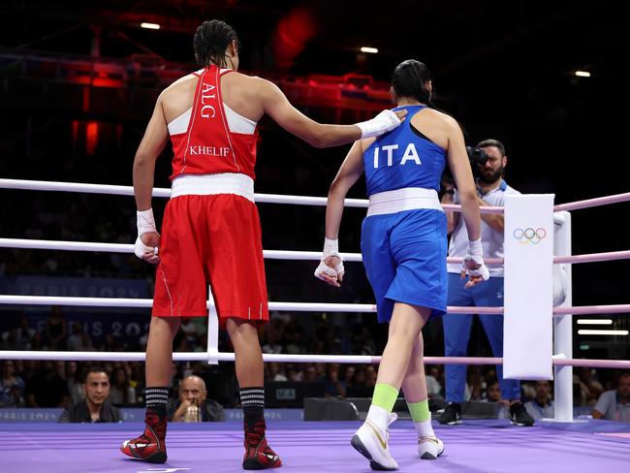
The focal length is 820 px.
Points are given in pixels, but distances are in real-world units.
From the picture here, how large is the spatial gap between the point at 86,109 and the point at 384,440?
10932mm

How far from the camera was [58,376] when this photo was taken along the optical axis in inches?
298

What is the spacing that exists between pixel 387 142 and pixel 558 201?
11397 mm

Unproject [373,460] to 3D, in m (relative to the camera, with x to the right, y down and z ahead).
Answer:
(0.15, 0.58, 2.12)

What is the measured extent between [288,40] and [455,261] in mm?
10143

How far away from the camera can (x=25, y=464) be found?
7.06 feet

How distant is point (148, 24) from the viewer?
13.6m

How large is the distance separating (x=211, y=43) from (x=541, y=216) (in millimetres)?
1655

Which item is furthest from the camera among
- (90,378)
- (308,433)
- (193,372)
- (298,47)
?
(298,47)

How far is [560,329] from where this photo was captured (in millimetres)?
3672

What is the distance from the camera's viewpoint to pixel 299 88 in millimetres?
13008

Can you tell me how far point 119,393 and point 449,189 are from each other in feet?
17.1

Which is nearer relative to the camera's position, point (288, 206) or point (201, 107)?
point (201, 107)

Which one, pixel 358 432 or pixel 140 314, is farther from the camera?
pixel 140 314

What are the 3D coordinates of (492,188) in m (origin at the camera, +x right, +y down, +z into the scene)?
(0.82, -0.22, 3.78)

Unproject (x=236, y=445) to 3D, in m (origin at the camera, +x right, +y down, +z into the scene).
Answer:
(-0.25, 0.68, 2.69)

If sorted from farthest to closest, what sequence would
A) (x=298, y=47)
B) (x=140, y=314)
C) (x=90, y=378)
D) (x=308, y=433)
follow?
(x=298, y=47) → (x=140, y=314) → (x=90, y=378) → (x=308, y=433)

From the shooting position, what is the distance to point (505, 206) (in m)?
3.42

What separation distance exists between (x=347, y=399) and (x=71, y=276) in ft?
25.1

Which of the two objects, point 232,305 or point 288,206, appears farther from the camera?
point 288,206

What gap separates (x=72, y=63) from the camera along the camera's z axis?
40.1ft

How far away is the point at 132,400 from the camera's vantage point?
26.6 ft

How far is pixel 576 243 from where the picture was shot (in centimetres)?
1327
